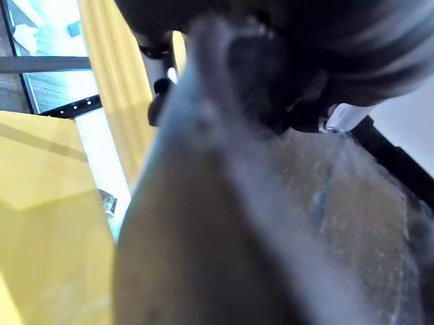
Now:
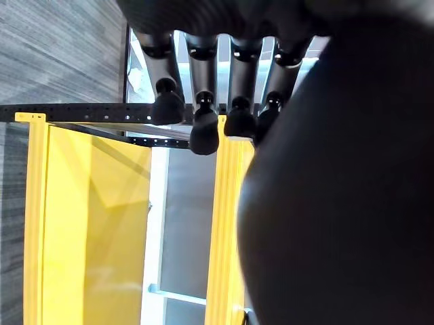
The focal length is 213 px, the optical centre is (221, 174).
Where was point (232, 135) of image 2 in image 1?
moved
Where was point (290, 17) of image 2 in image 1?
on the gripper
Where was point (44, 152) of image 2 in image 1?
out of view
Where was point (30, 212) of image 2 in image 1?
out of view
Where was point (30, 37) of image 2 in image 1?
out of view
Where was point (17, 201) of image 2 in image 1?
out of view
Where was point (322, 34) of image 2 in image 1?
on the gripper
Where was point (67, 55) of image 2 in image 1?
out of view
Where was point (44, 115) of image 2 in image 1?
out of view
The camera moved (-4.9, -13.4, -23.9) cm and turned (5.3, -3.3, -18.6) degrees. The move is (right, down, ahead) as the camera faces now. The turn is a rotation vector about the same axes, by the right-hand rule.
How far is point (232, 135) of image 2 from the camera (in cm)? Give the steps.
Same point in image 1: it moved, so can't triangulate
Depth: about 11.0 cm
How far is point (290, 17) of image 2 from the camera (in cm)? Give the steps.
Same point in image 1: it moves with the camera, so can't triangulate
Depth: about 6.3 cm
